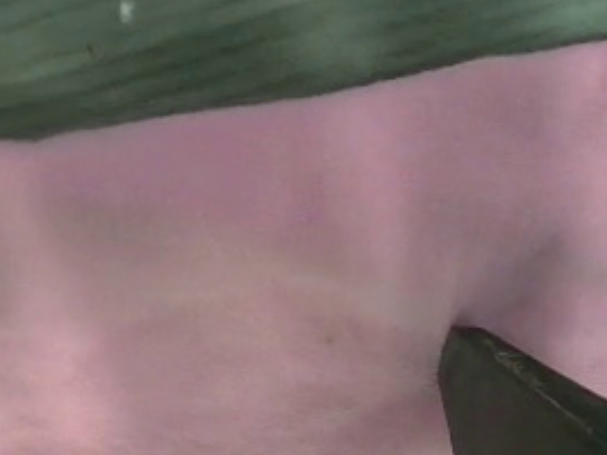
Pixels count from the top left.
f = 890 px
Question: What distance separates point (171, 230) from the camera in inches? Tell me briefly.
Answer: Point (171, 230) has a depth from the camera of 6.0 inches.

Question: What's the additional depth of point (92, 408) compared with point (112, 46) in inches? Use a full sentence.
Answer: Taking point (112, 46) as the reference, point (92, 408) is farther away by 0.8 inches.

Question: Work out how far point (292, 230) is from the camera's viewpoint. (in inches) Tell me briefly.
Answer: The picture puts point (292, 230) at a depth of 5.9 inches.

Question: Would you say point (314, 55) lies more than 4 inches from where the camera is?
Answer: yes

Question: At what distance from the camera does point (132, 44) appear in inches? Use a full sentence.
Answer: The estimated depth of point (132, 44) from the camera is 5.6 inches.

